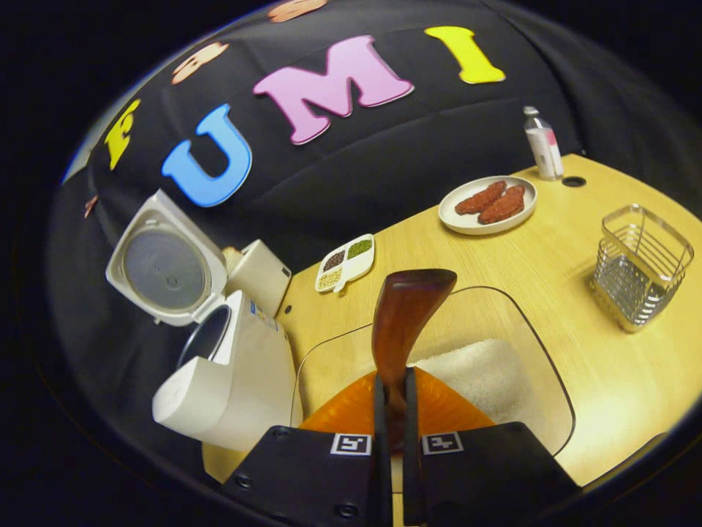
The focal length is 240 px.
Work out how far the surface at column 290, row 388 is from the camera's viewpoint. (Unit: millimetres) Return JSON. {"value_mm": 262}
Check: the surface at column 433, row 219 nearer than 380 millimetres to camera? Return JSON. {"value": false}
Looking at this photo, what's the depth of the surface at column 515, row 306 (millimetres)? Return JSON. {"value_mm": 217}
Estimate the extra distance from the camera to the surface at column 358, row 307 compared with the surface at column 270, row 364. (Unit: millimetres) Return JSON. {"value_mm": 131}
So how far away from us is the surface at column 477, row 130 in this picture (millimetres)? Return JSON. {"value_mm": 461}
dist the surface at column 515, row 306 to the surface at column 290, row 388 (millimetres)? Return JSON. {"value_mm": 304}
